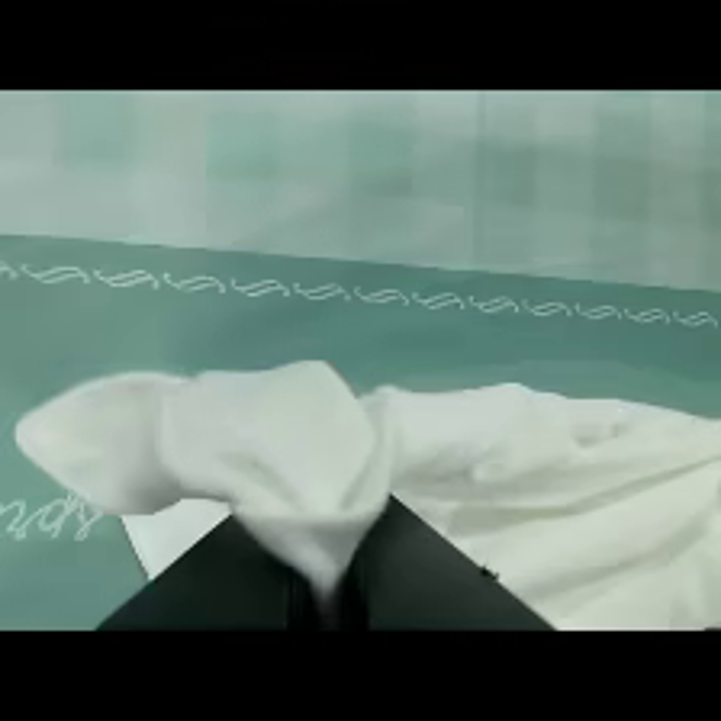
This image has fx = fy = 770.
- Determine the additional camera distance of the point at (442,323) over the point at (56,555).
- 0.061 metres.
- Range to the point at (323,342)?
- 0.419 metres.
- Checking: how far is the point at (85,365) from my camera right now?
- 0.388 metres.
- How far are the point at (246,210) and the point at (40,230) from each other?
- 0.104 metres.
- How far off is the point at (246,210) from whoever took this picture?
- 0.412 metres.
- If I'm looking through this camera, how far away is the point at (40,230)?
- 0.386 metres.
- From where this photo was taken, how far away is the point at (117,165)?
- 0.397 metres.
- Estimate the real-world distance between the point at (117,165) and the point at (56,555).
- 0.198 metres.
